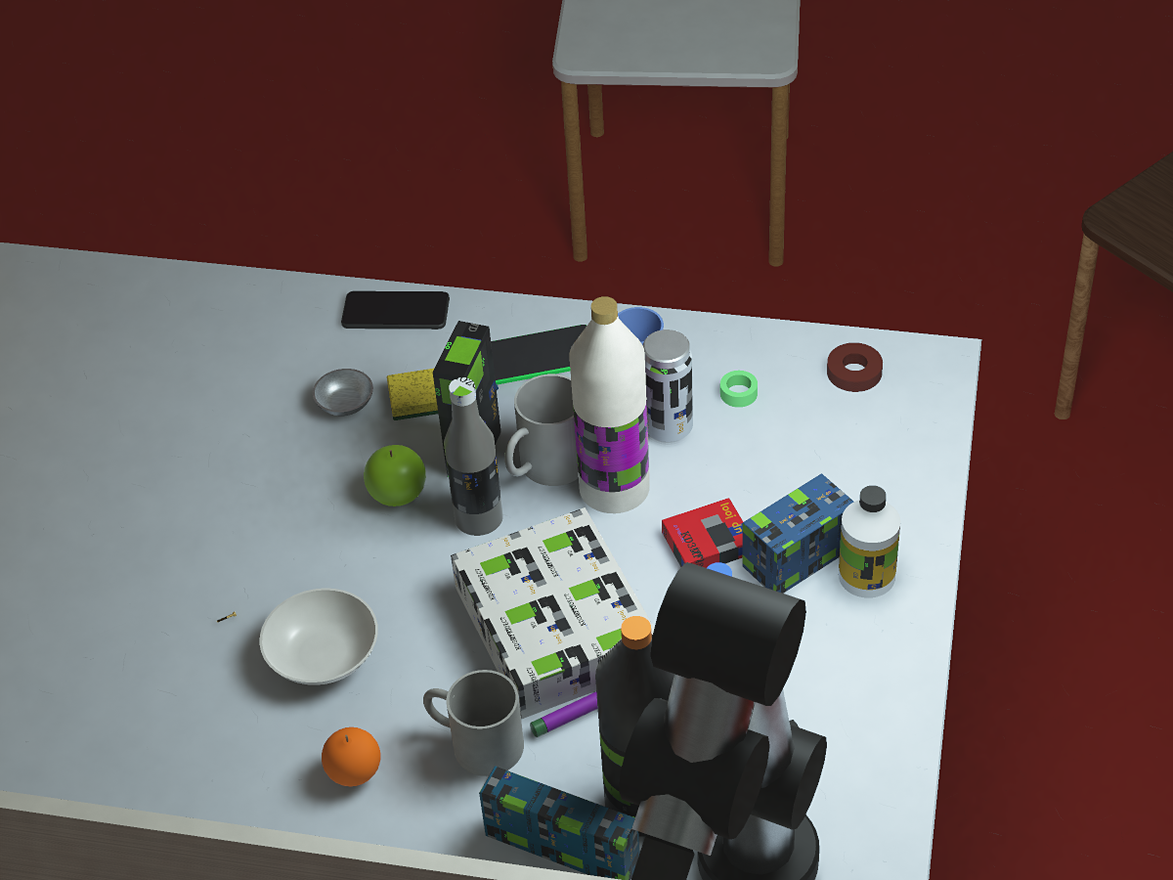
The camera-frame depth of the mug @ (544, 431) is 8.5 ft.
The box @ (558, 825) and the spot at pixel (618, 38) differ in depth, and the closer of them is the box @ (558, 825).
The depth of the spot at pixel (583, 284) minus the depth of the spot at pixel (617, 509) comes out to 4.9 ft.
